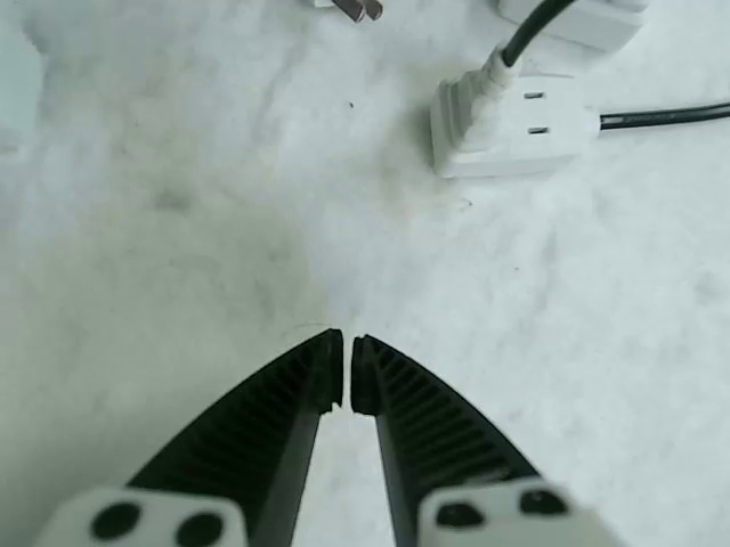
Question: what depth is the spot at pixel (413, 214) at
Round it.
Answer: 7 inches

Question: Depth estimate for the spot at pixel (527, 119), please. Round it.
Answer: 7 inches

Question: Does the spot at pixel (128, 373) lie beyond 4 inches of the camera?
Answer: yes

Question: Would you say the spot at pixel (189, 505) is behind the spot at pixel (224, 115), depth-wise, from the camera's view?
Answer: no

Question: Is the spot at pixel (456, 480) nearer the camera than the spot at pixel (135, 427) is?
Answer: yes

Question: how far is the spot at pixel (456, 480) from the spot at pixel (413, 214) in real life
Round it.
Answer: 4 inches

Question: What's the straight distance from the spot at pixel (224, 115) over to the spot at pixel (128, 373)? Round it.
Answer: 4 inches

